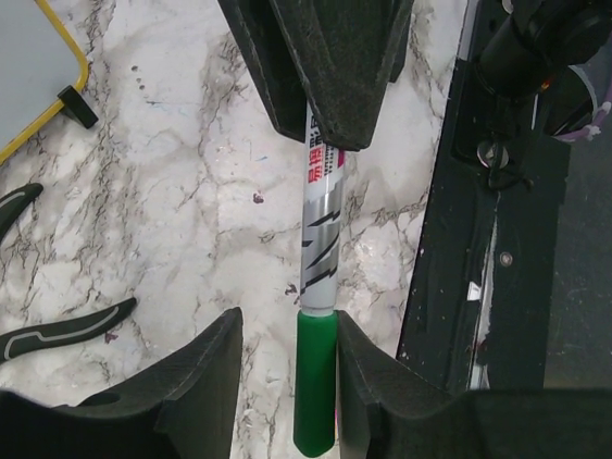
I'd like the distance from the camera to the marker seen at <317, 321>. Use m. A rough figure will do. Around 0.11 metres.
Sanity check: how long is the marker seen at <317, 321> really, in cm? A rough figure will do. Around 8 centimetres.
